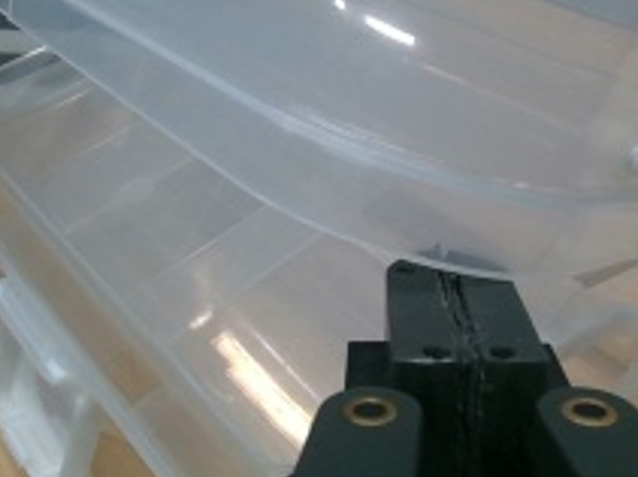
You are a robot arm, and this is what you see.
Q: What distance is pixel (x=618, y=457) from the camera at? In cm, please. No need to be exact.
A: 6 cm
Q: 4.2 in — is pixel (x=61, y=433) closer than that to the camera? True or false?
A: false
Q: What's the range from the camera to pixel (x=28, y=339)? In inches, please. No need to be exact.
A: 9 in
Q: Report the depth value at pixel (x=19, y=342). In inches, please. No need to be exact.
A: 9 in
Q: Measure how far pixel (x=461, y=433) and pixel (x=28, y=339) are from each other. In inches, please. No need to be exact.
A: 8 in
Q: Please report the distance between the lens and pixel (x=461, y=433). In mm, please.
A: 80 mm
